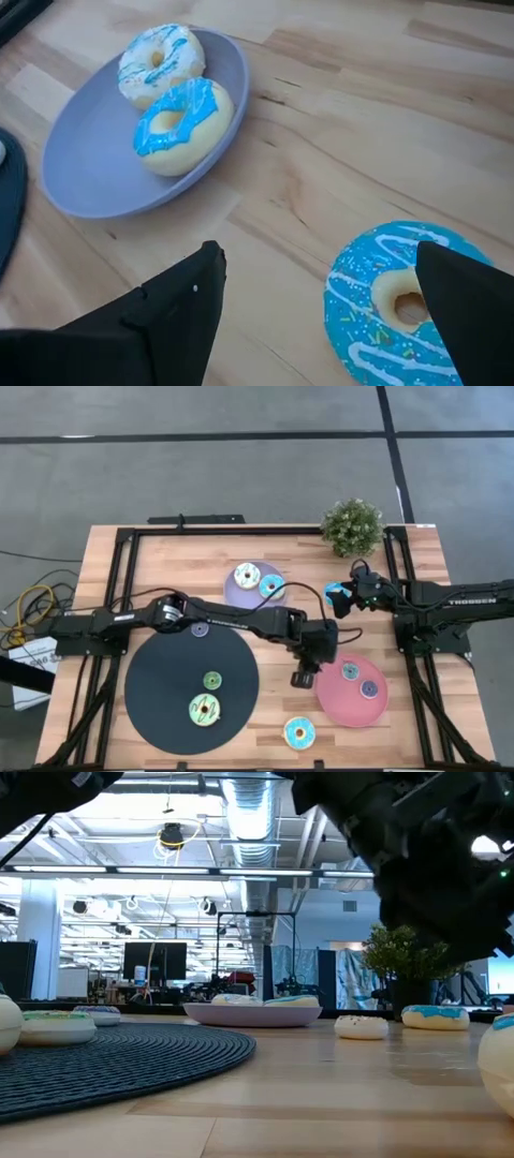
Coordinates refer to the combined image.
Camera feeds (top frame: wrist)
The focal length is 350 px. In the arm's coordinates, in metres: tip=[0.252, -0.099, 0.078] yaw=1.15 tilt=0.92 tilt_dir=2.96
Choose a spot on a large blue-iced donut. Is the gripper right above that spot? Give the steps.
Large blue-iced donut: at (380, 321)
Going straight down, the gripper lands at: (351, 301)
Error right in the image: about 0.012 m
Error up in the image: about -0.010 m
Image right, in the arm's axes = (cos(yaw), sin(yaw)) = (cos(1.15), sin(1.15)) = (0.408, 0.913)
Image up, in the arm's axes = (-sin(yaw), cos(yaw)) = (-0.913, 0.408)
Move = error right * image right + error up * image up = 0.012 * (0.408, 0.913) + (-0.010) * (-0.913, 0.408) = (0.014, 0.007) m
New position = tip + move = (0.252, -0.099) + (0.014, 0.007) = (0.266, -0.092) m
Distance to move = sqrt(0.014^2 + 0.007^2) = 0.016 m
Lined up (within 0.02 m)? 0.016 < 0.02, so yes
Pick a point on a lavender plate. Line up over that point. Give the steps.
Lavender plate: at (86, 170)
Going straight down, the gripper lands at: (351, 301)
Error right in the image: about -0.221 m
Error up in the image: about 0.128 m
Image right, in the arm's axes = (cos(yaw), sin(yaw)) = (cos(1.15), sin(1.15)) = (0.408, 0.913)
Image up, in the arm's axes = (-sin(yaw), cos(yaw)) = (-0.913, 0.408)
Move = error right * image right + error up * image up = -0.221 * (0.408, 0.913) + 0.128 * (-0.913, 0.408) = (-0.207, -0.150) m
New position = tip + move = (0.252, -0.099) + (-0.207, -0.150) = (0.045, -0.249) m
Distance to move = sqrt((-0.207)^2 + (-0.150)^2) = 0.256 m
Lined up before moving (within 0.02 m)? 0.256 >= 0.02, so no
